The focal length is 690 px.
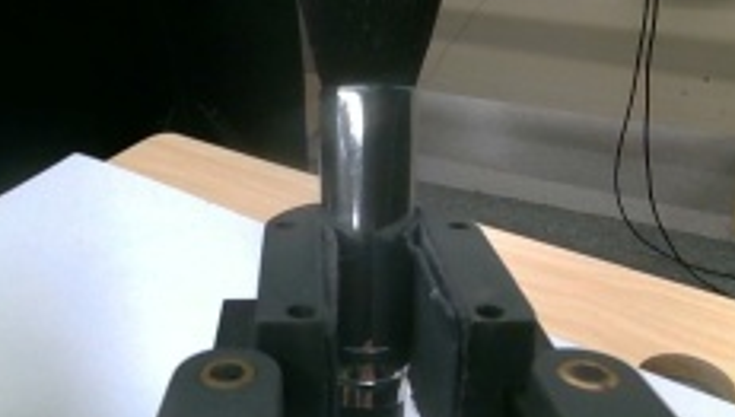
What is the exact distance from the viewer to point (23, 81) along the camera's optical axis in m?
1.345

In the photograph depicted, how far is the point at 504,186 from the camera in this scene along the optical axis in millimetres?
1759

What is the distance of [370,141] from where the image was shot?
0.257 feet

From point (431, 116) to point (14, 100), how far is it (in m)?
0.958

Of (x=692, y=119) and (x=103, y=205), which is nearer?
(x=103, y=205)

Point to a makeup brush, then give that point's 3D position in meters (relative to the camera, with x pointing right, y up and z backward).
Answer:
[370, 81], at (0.000, 0.014, -0.077)

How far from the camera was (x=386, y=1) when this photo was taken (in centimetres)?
7.6

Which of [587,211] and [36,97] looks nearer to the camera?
[36,97]

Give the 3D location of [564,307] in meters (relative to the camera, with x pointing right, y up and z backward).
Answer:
(0.121, -0.061, -0.441)

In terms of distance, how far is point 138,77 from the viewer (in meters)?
1.590

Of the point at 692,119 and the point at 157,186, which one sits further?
the point at 692,119

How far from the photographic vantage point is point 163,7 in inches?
60.62

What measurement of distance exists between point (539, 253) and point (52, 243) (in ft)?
1.196

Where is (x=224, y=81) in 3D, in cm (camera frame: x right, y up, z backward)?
(-32.8, 28.9, -155.6)

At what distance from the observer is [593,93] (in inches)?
58.37

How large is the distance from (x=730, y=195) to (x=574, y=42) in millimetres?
439

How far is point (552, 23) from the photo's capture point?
1.455 m

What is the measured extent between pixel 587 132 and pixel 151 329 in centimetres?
131.5
